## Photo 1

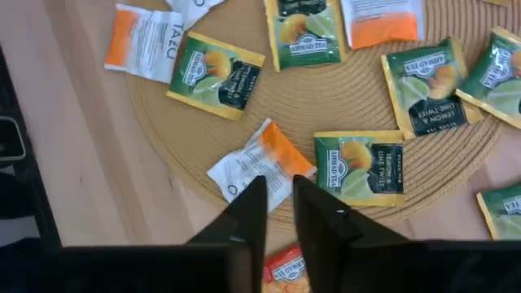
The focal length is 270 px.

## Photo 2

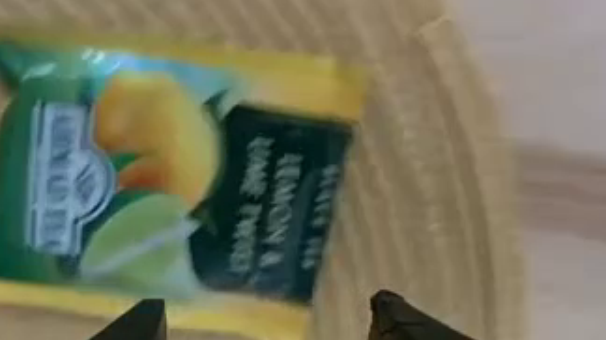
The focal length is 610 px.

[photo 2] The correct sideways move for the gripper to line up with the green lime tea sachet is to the left.
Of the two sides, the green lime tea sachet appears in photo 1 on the right.
